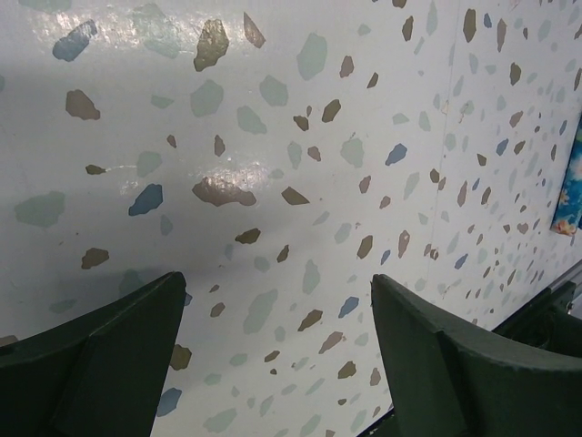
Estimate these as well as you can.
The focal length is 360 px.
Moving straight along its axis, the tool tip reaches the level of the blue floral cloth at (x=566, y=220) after 18.9 cm.
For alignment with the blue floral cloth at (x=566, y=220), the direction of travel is right.
